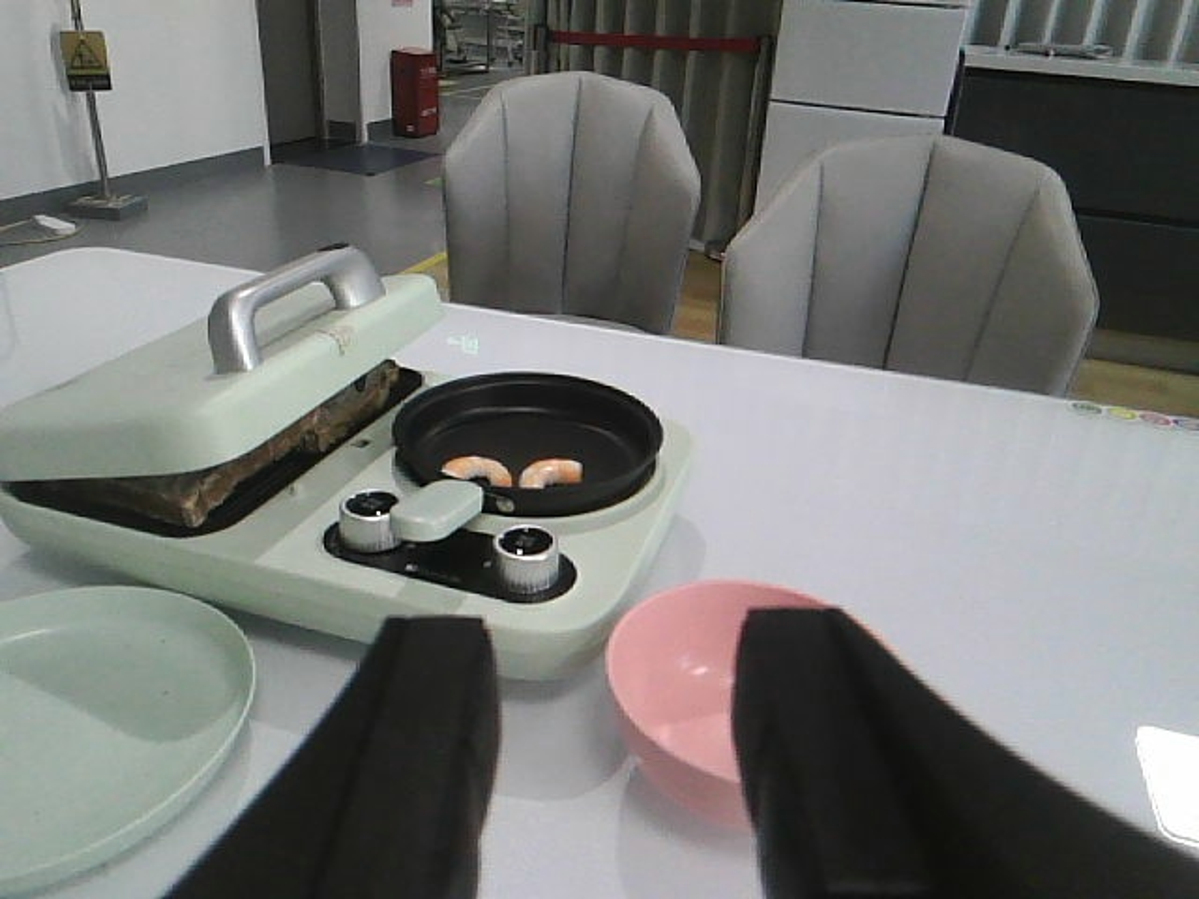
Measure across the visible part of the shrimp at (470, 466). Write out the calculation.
Actual span ≈ 3.8 cm
Endpoints: (446, 462), (510, 475)
Span in the image = √((510 - 446)² + (475 - 462)²) = 65 px
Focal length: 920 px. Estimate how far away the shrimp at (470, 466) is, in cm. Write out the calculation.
Distance from the camera = focal length · actual span / span in the image = 920 · 3.8 / 65 = 53.8 cm
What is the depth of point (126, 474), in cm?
45.7
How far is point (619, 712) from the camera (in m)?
0.38
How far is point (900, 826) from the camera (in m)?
0.08
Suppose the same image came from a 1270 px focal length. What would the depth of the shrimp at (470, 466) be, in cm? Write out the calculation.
Distance from the camera = focal length · actual span / span in the image = 1270 · 3.8 / 65 = 74.2 cm
